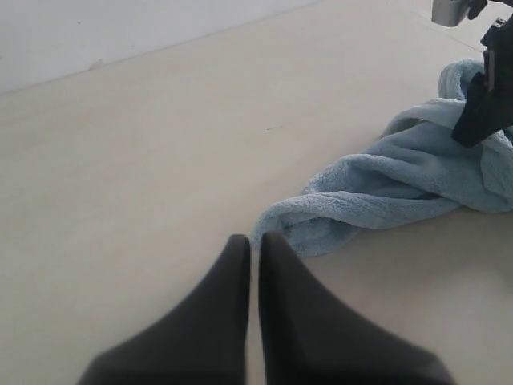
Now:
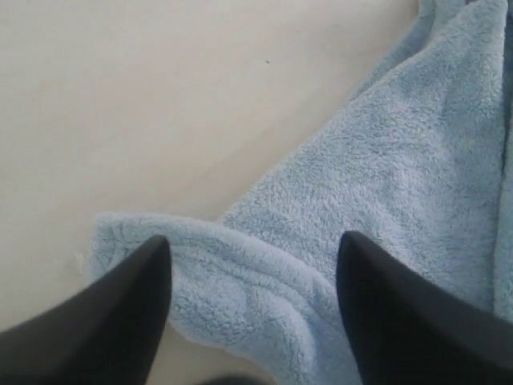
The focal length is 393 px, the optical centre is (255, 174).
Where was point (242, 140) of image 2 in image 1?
hidden
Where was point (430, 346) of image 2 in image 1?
on the gripper
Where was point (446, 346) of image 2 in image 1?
on the gripper
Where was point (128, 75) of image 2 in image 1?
[183, 241]
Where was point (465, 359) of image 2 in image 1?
on the gripper
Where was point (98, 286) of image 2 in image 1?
on the gripper
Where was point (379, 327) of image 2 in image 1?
on the gripper
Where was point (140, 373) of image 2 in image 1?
on the gripper
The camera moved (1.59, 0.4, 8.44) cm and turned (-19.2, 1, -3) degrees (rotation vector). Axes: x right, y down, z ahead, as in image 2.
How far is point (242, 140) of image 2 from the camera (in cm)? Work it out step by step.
In image 1: hidden, so can't triangulate
Depth ≈ 26.3 cm
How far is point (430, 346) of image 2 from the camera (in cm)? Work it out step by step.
In image 1: it moves with the camera, so can't triangulate
Depth ≈ 6.6 cm
